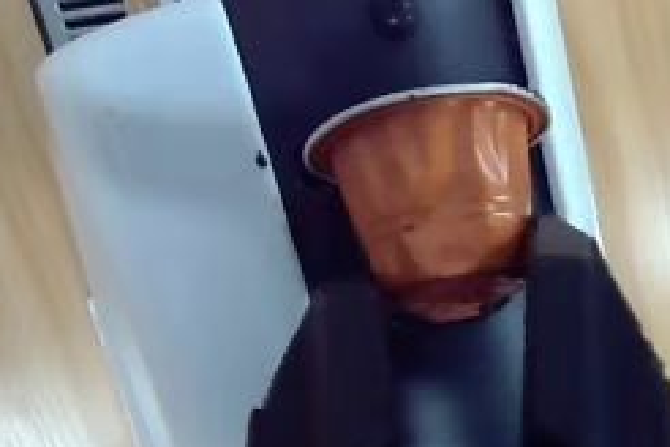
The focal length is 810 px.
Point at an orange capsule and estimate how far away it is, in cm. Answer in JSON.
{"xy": [431, 194], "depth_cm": 11.2}
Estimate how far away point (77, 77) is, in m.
0.13
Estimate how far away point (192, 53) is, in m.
0.12
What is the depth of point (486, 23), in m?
0.14
